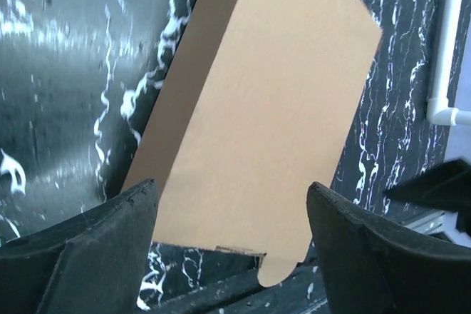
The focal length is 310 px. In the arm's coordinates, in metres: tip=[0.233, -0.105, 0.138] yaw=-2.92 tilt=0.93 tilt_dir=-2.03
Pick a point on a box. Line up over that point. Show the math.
Box: at (253, 114)
Where the gripper would land: (157, 157)
Gap right in the image ≈ 0.071 m
Gap up in the image ≈ 0.027 m
Image right, in the arm's axes = (cos(yaw), sin(yaw)) = (cos(-2.92), sin(-2.92)) = (-0.976, -0.220)
Image up, in the arm's axes = (-sin(yaw), cos(yaw)) = (0.220, -0.976)
Move = gap right · image right + gap up · image up = 0.071 · (-0.976, -0.220) + 0.027 · (0.220, -0.976) = (-0.063, -0.042) m
Goal = tip + move = (0.233, -0.105) + (-0.063, -0.042) = (0.170, -0.147) m
Distance to move = √((-0.063)² + (-0.042)²) = 0.076 m
Lined up already (within 0.02 m)? 0.076 ≥ 0.02, so no
